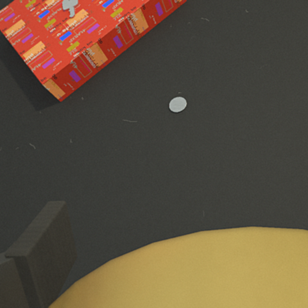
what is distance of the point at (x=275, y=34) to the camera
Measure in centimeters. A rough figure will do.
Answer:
35 centimeters
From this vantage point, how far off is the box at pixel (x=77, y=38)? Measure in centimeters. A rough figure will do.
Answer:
41 centimeters
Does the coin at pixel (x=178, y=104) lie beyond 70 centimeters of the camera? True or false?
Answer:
false
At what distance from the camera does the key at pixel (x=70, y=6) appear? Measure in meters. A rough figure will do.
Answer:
0.44 meters
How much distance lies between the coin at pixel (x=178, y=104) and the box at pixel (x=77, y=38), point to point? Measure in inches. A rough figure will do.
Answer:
7 inches
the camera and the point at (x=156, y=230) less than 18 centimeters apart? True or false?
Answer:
false
